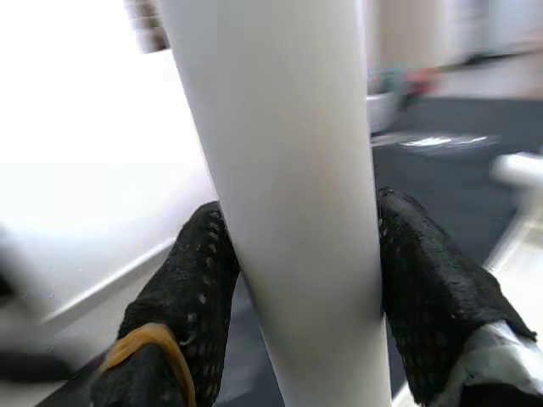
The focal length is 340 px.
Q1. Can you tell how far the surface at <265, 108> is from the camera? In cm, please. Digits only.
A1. 5.6

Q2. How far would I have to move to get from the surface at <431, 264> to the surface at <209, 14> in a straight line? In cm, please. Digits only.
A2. 5.8

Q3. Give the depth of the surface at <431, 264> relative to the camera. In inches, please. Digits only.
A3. 2.4

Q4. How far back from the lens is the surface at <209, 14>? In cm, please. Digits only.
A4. 5.3

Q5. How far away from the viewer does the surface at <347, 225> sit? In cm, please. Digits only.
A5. 6.4

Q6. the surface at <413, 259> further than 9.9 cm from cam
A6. Nope.

